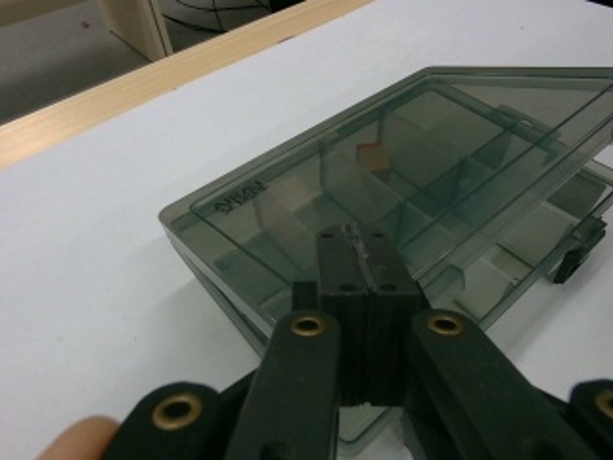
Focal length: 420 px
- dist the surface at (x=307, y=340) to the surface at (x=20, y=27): 102.3 inches
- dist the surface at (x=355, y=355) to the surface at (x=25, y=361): 7.9 inches
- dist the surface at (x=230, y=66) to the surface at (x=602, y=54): 13.3 inches
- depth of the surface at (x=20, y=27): 79.6 inches
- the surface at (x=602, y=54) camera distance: 14.6 inches
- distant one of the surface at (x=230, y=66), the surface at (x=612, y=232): the surface at (x=230, y=66)
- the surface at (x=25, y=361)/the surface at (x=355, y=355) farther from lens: the surface at (x=25, y=361)
